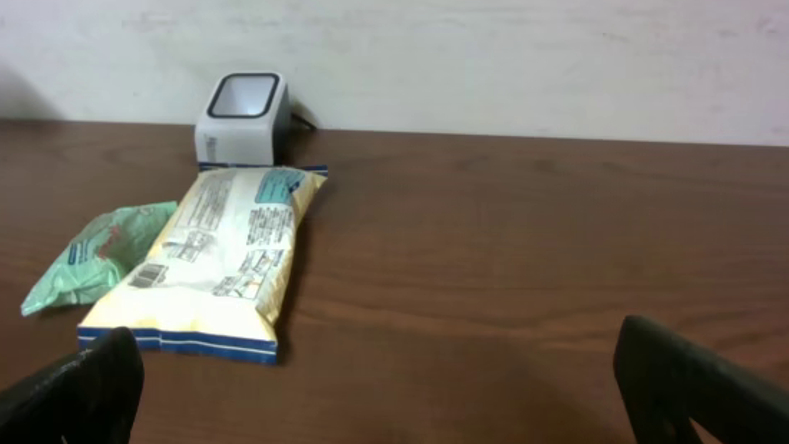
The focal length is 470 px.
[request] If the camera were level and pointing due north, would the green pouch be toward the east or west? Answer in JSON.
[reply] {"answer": "west"}
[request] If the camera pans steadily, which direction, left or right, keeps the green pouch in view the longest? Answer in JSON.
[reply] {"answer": "left"}
